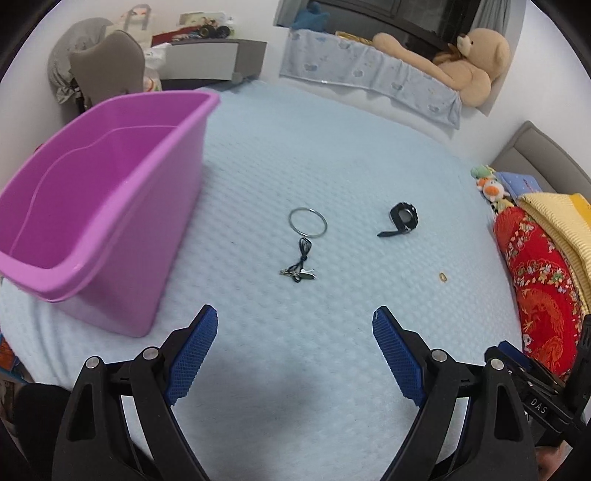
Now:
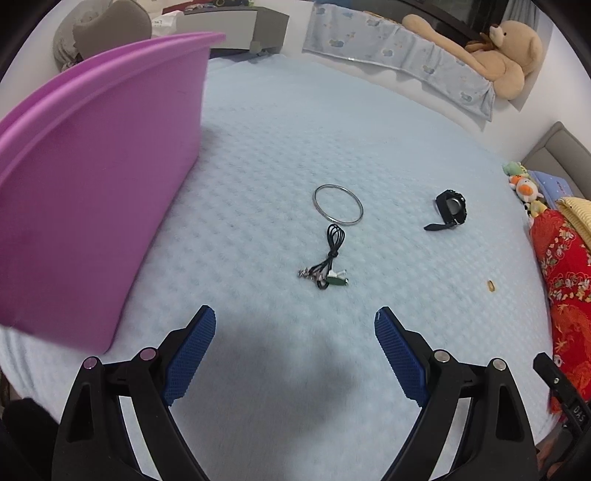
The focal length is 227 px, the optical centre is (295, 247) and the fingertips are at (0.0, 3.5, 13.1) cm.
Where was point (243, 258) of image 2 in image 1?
[242, 264]
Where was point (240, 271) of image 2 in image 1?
[240, 273]
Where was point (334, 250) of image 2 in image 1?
[304, 255]
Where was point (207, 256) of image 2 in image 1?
[217, 265]
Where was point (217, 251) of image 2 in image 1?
[223, 261]
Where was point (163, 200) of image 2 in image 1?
[179, 226]
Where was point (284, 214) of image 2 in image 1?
[268, 232]
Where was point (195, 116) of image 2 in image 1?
[197, 164]
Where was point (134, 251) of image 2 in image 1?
[161, 263]
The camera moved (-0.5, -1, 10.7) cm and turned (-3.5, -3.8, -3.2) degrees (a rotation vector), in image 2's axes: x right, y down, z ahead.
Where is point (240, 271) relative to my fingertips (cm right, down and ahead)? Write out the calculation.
In image 1: (240, 273)
Lens distortion: small
Without the rotation = (240, 273) rotated by (3.5, 3.8, 3.2) degrees = (255, 256)
Shift in x = 255 - 240 = 15 px
Pixels from centre = 255 - 295 = -40 px
Depth = (focal length × move right - pixels from centre × move ahead) / shift = (227 × (-0.5) - (-40) × 10.7) / 15 = (-113.5 - (-428)) / 15 = 314.5 / 15 = 21.0 cm
Right of the camera ≈ -5.2 cm
Down from the camera ≈ 2.3 cm
From the fingertips = (right, down, depth) - fingertips = (-5.2, 2.3, 21.0) - (0.0, 3.5, 13.1) = (-5.2, -1.2, 7.9) cm
If I closed now, would that point be between the fingertips? no
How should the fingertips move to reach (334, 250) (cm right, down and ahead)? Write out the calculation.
In image 1: (304, 255)
Lens distortion: small
Without the rotation = (304, 255) rotated by (3.5, 3.8, 3.2) degrees = (319, 242)
Shift in x = 319 - 334 = -15 px
Pixels from centre = 319 - 295 = 24 px
Depth = (focal length × move right - pixels from centre × move ahead) / shift = (227 × (-0.5) - 24 × 10.7) / (-15) = (-113.5 - 256.8) / (-15) = -370.3 / (-15) = 24.7 cm
Right of the camera = (x - centre x) × depth / focal length = (334 - 295) × 24.7 / 227 = 4.2 cm
Down from the camera = (y - centre y) × depth / focal length = (250 - 247) × 24.7 / 227 = 0.3 cm
From the fingertips = (right, down, depth) - fingertips = (4.2, 0.3, 24.7) - (0.0, 3.5, 13.1) = (4.2, -3.2, 11.6) cm
If I closed now, would that point be between the fingertips? no
